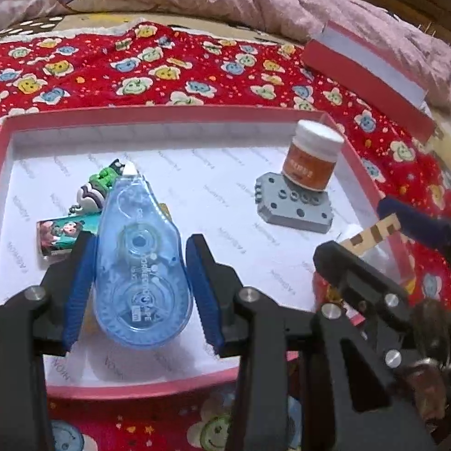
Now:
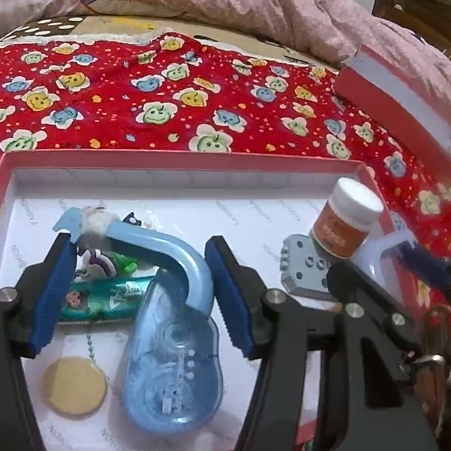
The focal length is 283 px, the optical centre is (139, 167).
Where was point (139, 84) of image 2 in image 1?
[117, 66]
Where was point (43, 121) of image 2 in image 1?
[34, 100]
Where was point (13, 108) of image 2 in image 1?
[6, 92]
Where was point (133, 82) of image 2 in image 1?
[112, 64]
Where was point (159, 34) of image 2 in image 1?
[134, 24]
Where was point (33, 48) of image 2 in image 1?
[19, 45]
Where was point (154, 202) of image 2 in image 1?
[135, 152]
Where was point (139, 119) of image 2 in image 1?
[119, 92]
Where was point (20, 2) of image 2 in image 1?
[2, 7]
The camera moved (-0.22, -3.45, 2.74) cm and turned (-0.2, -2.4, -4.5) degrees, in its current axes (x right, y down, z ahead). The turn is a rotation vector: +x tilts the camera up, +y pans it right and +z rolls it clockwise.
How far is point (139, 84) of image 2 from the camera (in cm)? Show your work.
Match in image 1: (117, 66)
Lens distortion: too large to triangulate
Depth by eye ≈ 30.3 cm
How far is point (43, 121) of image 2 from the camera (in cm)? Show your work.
Match in image 1: (34, 100)
Lens distortion: too large to triangulate
Depth by eye ≈ 24.1 cm
